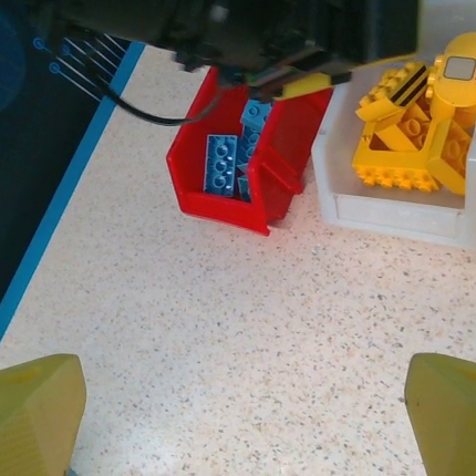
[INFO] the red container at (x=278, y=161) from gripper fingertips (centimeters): 30.0
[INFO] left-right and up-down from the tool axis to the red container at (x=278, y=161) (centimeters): right: 3.3 / down: 5.4
